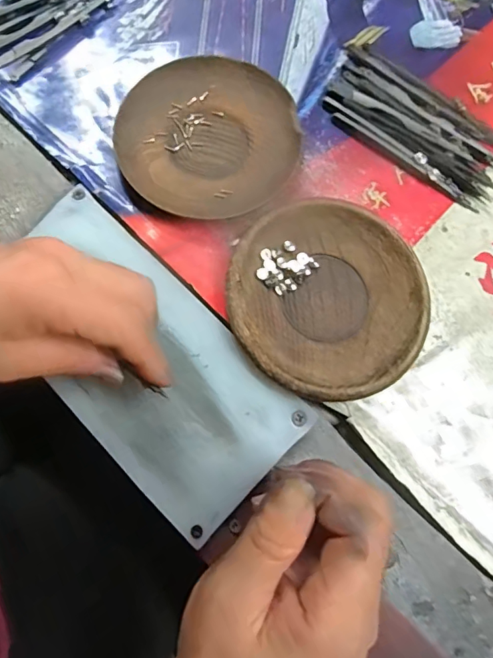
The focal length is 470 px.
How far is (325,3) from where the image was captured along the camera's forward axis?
0.33 m

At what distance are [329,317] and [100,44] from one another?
0.819 feet

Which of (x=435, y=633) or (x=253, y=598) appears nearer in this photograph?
(x=253, y=598)

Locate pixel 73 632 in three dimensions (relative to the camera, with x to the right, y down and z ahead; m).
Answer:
(-0.138, 0.239, 0.382)

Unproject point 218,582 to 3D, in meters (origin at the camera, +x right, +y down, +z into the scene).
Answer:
(-0.012, 0.098, 0.192)

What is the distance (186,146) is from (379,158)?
127 millimetres

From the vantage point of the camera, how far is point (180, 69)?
0.29 metres

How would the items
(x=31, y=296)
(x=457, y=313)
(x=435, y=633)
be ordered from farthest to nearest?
(x=457, y=313) → (x=435, y=633) → (x=31, y=296)

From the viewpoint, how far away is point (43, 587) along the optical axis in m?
0.39

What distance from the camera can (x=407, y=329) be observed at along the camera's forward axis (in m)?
0.27

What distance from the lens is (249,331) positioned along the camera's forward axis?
10.22 inches

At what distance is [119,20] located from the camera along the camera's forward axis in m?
0.32

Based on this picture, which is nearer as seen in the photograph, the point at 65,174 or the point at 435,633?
the point at 435,633

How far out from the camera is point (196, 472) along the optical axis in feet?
0.83

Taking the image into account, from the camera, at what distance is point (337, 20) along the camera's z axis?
324 millimetres

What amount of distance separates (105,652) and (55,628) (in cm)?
4.4

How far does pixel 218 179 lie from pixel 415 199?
0.13 metres

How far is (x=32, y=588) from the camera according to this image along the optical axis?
1.274 feet

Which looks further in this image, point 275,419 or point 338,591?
point 275,419

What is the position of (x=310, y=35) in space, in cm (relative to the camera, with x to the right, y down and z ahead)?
(4.5, -21.0, 32.1)

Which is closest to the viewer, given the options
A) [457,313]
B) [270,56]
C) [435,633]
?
[435,633]

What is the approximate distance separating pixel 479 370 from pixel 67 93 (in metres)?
0.32

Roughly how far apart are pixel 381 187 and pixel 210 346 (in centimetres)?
15.1
